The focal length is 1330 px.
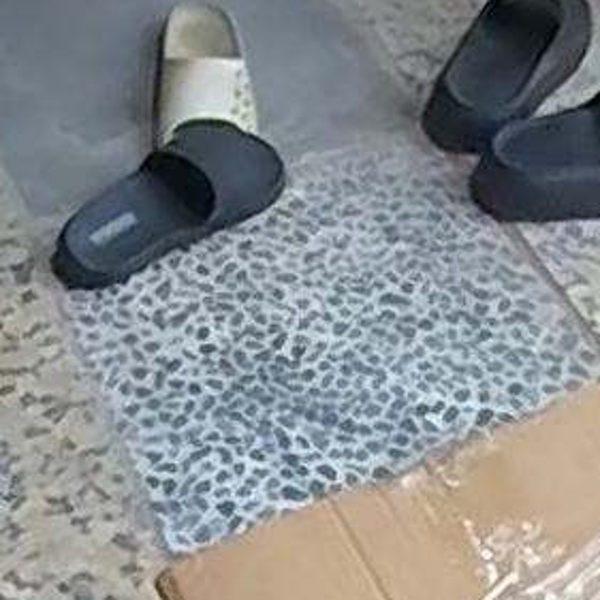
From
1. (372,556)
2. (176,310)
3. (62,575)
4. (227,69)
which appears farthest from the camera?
(227,69)

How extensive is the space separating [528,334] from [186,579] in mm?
634

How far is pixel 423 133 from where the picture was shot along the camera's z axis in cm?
131.7

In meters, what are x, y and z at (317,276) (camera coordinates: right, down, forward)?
(0.015, -0.021, 1.207)

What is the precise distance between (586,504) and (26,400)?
1.890 feet

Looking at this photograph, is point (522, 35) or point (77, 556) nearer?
point (77, 556)

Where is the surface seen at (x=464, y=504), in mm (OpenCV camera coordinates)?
(77, 97, 632)

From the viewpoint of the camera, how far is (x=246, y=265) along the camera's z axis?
1201 millimetres

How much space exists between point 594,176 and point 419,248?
0.548ft

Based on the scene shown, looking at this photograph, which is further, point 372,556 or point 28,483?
point 28,483

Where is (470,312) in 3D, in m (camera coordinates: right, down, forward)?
(0.149, 0.012, 1.181)

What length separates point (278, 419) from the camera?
1.098 m

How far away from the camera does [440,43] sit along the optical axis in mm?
1406

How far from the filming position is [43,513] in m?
1.028

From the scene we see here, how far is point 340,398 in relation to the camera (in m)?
1.120

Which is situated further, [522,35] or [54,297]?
[522,35]

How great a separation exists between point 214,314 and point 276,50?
1.181 feet

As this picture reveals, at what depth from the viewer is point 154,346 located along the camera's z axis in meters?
1.136

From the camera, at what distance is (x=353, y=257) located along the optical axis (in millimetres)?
1221

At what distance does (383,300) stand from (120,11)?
0.447 metres

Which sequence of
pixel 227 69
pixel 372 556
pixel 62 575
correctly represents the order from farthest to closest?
pixel 227 69, pixel 62 575, pixel 372 556

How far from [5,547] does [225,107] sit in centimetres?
48.5

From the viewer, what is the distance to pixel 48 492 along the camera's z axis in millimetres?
1041
